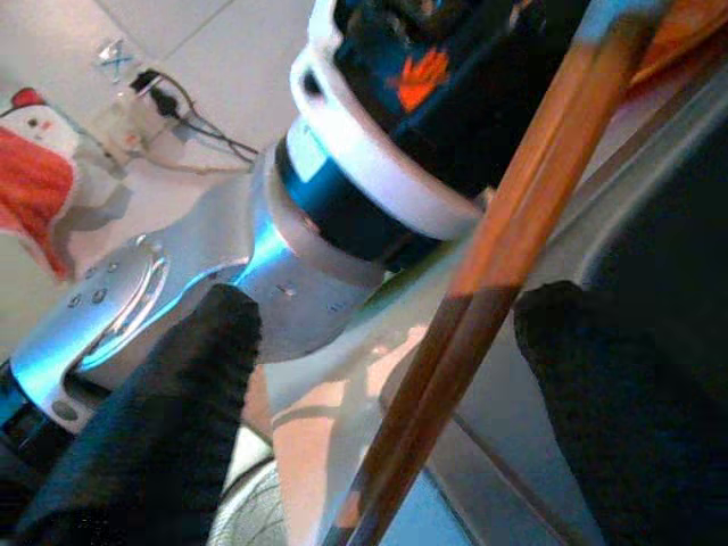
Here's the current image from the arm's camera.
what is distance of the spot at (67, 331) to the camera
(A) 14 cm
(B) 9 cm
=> A
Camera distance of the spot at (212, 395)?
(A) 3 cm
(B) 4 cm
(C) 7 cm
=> C
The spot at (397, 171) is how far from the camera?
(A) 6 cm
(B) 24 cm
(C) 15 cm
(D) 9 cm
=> D
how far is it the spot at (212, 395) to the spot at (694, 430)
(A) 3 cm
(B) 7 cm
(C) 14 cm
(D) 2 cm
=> B
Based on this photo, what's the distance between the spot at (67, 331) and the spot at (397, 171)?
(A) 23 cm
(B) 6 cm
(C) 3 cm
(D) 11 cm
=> D
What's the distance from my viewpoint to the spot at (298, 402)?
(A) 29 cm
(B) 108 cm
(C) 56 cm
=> A
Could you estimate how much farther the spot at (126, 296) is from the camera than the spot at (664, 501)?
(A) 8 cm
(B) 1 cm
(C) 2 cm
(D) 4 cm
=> A
